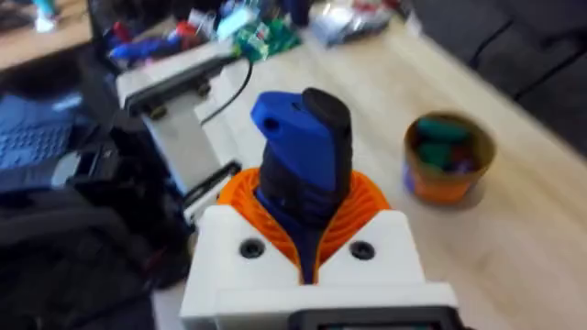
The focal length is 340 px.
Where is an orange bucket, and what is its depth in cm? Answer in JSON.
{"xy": [449, 184], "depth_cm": 52.5}
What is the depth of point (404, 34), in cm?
92.4
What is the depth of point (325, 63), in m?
0.881
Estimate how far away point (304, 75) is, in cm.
85.6
